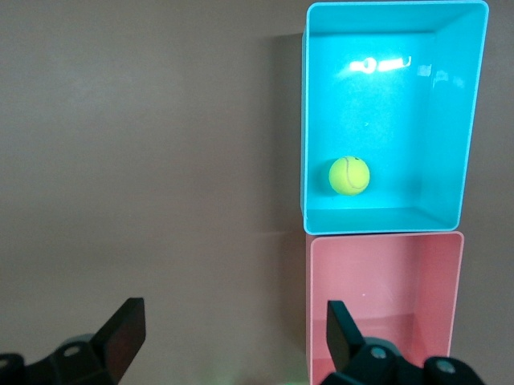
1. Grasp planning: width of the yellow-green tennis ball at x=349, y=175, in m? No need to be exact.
0.06
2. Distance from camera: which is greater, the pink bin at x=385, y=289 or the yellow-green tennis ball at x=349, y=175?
pink bin
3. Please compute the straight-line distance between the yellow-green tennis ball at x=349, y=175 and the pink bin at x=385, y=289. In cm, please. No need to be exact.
26
